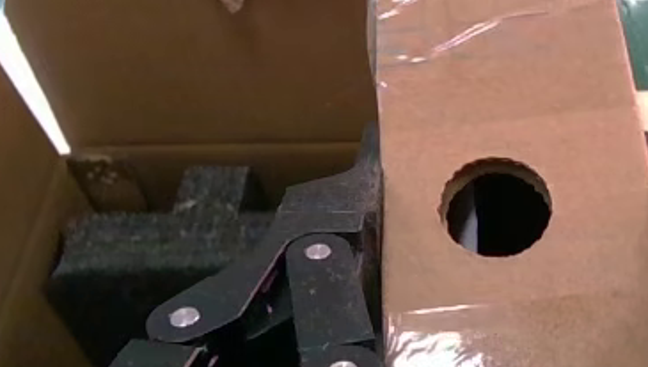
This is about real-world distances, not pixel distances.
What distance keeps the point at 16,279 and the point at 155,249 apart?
7.0 centimetres

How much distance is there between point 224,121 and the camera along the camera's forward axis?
476 millimetres

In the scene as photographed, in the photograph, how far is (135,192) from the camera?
52.6 centimetres

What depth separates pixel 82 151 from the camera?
0.504 metres

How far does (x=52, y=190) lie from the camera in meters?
0.484

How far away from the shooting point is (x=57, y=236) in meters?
0.488

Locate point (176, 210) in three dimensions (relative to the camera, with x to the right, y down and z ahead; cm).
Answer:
(-8.3, 1.5, 47.4)

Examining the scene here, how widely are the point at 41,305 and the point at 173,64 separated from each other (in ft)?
0.507

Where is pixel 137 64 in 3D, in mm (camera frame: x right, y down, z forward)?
(-99, -66, 445)

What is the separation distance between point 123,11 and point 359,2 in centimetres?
12.0

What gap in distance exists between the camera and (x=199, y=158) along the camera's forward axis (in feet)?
1.641

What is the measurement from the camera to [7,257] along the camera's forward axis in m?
0.440

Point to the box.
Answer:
(497, 117)

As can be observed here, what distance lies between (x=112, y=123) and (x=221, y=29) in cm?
10.4

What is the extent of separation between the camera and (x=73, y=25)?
0.425m
